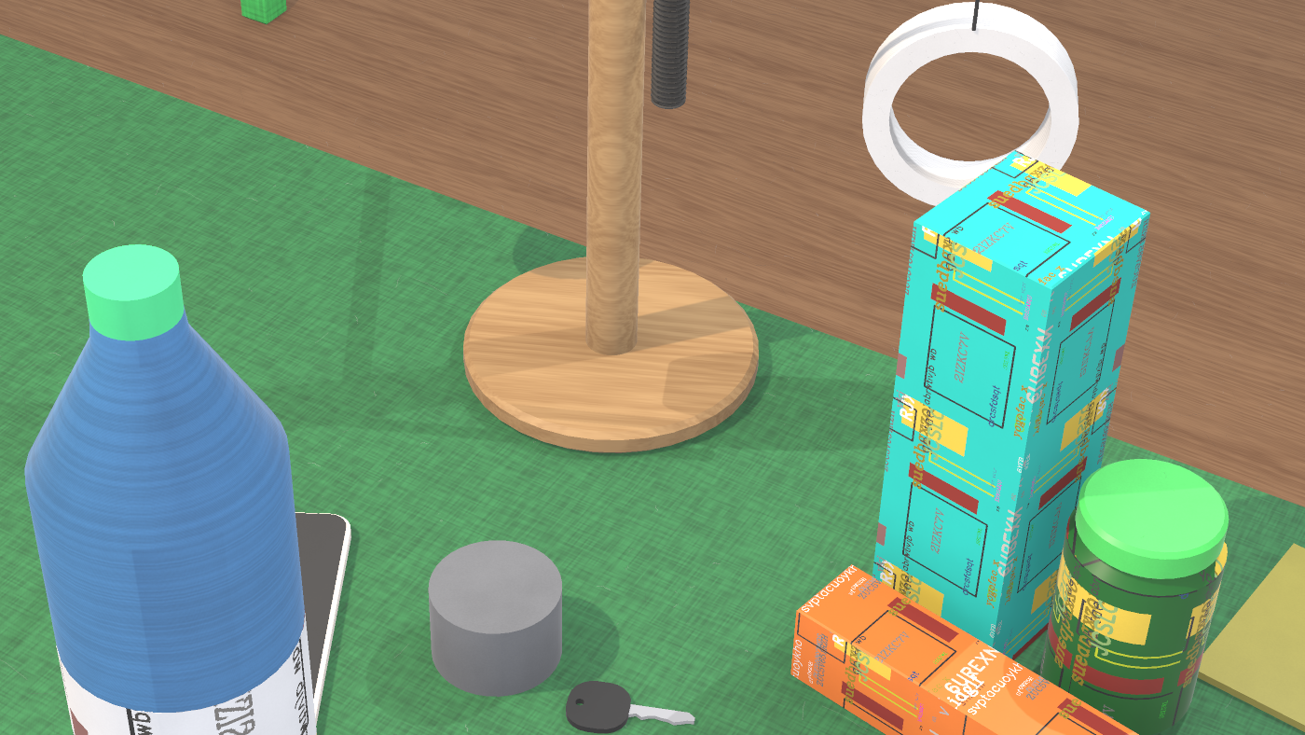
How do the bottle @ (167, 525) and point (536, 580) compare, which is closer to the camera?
bottle @ (167, 525)

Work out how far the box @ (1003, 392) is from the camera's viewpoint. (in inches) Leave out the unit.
36.7

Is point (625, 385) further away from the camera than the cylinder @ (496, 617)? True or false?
True

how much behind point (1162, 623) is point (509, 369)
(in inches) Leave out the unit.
8.5

